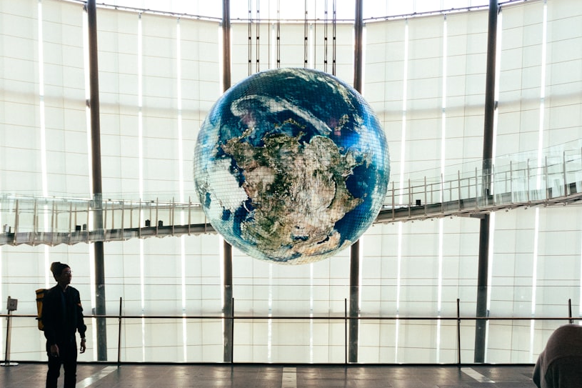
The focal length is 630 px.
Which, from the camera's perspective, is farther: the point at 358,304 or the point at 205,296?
the point at 205,296

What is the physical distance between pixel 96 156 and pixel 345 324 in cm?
1112

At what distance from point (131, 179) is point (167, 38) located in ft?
15.7

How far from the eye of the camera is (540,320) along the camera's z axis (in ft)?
45.3

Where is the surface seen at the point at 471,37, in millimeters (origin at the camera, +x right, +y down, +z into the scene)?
(5729, -4960, 19859)

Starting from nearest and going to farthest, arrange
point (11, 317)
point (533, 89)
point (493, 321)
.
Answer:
point (11, 317)
point (493, 321)
point (533, 89)

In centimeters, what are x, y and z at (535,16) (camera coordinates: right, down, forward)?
(746, -539, 1906)

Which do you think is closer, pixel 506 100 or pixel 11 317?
pixel 11 317

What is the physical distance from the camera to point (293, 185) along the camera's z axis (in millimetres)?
5551

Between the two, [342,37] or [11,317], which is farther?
[342,37]

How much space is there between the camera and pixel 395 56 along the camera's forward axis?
20.5 meters

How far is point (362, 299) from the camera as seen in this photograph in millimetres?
19544

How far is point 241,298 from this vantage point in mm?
20810

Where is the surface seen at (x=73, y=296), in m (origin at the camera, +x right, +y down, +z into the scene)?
(-2.74, 1.29, 7.95)

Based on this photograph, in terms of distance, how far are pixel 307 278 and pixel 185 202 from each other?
5427mm

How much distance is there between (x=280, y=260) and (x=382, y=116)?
15.4m

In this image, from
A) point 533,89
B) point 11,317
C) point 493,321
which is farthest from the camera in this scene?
point 533,89

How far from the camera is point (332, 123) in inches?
225

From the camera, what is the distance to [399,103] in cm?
2057

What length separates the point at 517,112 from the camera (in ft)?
63.6

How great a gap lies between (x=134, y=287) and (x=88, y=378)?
10.0 meters

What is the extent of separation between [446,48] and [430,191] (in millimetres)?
5559

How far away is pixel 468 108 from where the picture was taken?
2003 centimetres
